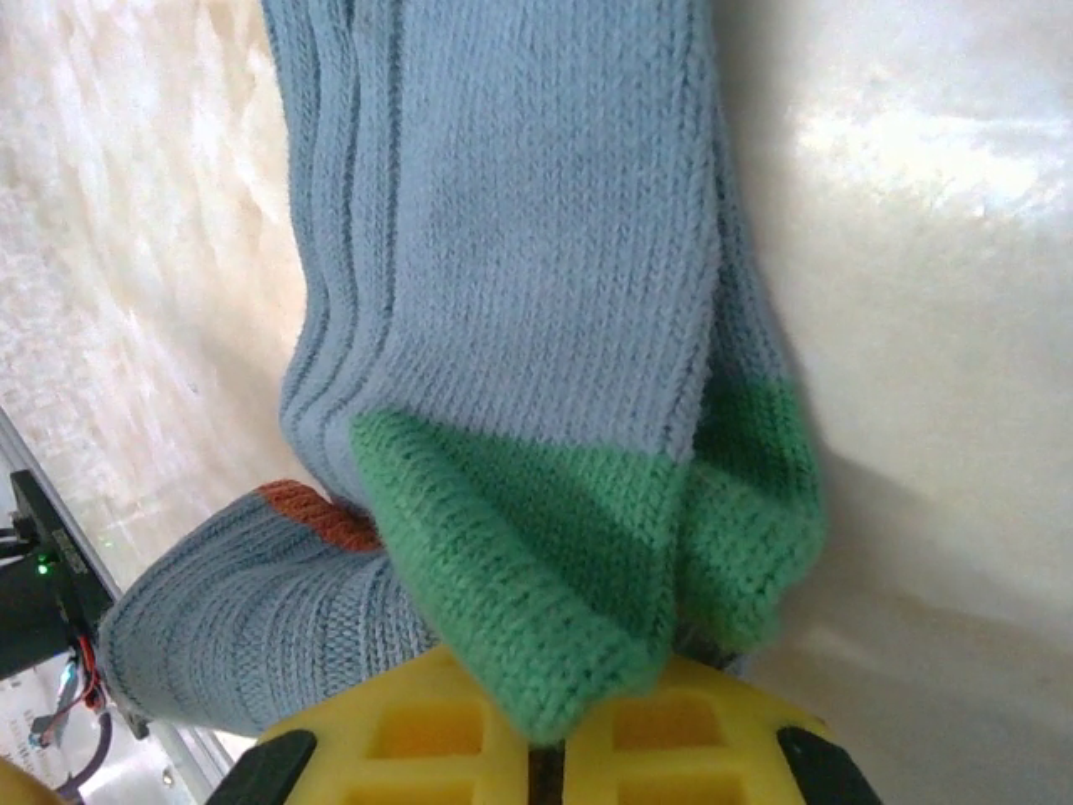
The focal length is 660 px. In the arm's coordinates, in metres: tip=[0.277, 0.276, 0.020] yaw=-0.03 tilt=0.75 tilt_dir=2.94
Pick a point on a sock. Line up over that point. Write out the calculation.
Sock: at (539, 347)
Going straight down, the gripper lands at: (597, 616)
Gap right in the image ≈ 0.000 m
Gap up in the image ≈ 0.045 m
Image right, in the arm's axes = (cos(yaw), sin(yaw)) = (cos(-0.03), sin(-0.03)) = (1.000, -0.030)
Image up, in the arm's axes = (-sin(yaw), cos(yaw)) = (0.030, 1.000)
Move = gap right × image right + gap up × image up = 0.000 × (1.000, -0.030) + 0.045 × (0.030, 1.000) = (0.001, 0.045) m
New position = tip + move = (0.277, 0.276) + (0.001, 0.045) = (0.278, 0.321) m
Length of the move = √(0.001² + 0.045²) = 0.045 m
Lined up before moving (within 0.02 m)? 0.045 ≥ 0.02, so no
